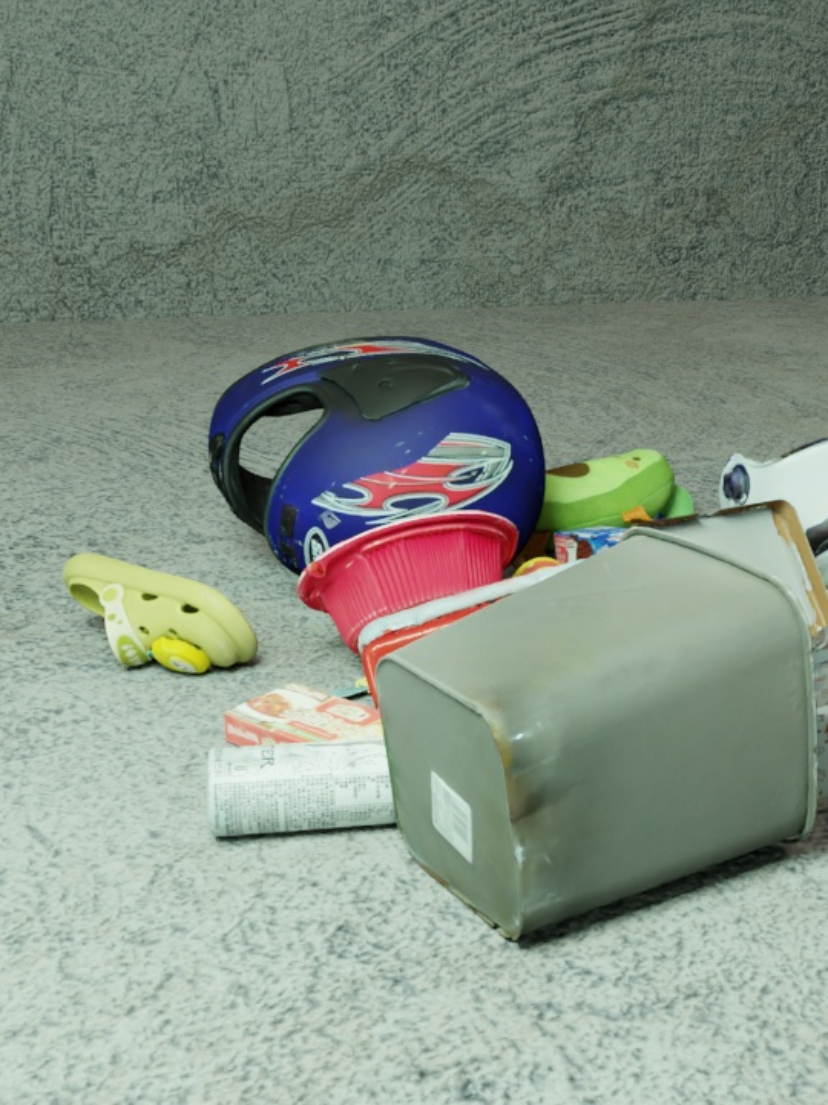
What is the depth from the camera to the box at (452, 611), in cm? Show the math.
Edges: (376, 701), (578, 561)
Actual span parallel to the image plane ≈ 19.7 cm
Span in the image = √((578 - 376)² + (701 - 561)²) = 246 px
Focal length ≈ 1410 px
Depth = focal length · actual span / span in the image = 1410 · 19.7 / 246 = 112.9 cm
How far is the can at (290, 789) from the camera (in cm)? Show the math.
Edges: (207, 794), (390, 781)
Actual span parallel to the image plane ≈ 12.3 cm
Span in the image = √((390 - 207)² + (794 - 781)²) = 183 px
Depth = focal length · actual span / span in the image = 1410 · 12.3 / 183 = 94.8 cm
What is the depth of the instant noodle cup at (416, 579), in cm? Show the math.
Edges: (320, 611), (506, 519)
Actual span parallel to the image plane ≈ 17.4 cm
Span in the image = √((506 - 320)² + (611 - 519)²) = 208 px
Depth = focal length · actual span / span in the image = 1410 · 17.4 / 208 = 118.0 cm
